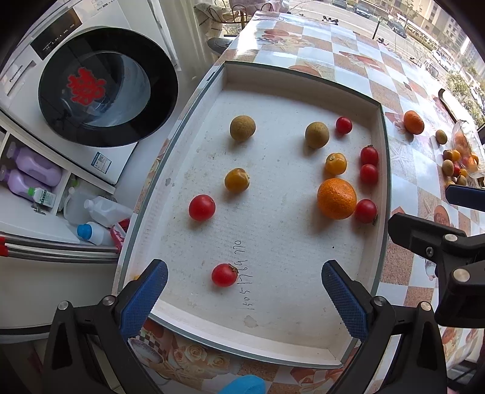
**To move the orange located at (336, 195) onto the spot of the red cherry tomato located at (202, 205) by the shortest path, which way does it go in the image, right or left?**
Left

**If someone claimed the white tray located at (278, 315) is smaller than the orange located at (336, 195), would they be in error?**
Yes

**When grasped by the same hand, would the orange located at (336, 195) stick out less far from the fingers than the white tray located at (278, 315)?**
Yes

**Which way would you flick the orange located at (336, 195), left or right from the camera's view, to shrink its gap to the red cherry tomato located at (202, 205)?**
Left

